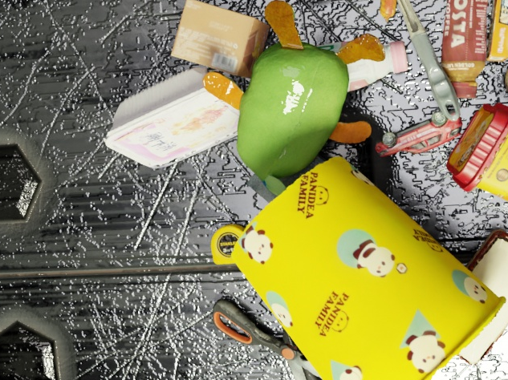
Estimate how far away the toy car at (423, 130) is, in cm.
96.7
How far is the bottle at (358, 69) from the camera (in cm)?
96.9
